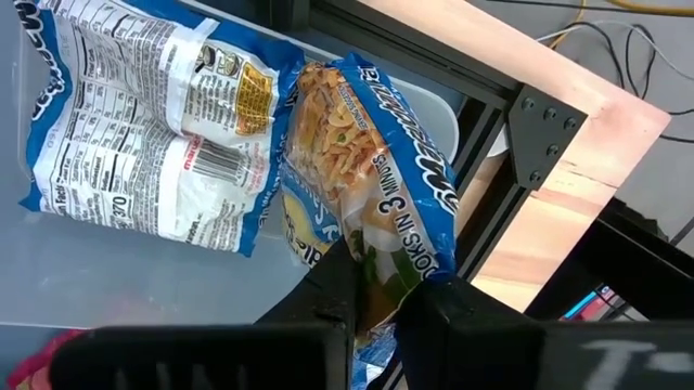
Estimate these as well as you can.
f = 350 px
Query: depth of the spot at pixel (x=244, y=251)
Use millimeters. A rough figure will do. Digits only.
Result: 214
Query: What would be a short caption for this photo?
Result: Gripper holding a packaged noodle packet
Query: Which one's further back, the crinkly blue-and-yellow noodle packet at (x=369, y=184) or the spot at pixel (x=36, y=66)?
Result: spot at pixel (x=36, y=66)
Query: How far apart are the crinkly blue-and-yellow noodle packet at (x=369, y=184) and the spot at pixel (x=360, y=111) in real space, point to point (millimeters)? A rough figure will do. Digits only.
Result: 31
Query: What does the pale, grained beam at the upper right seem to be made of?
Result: Wood
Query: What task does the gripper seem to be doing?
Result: Picking or placing food packets
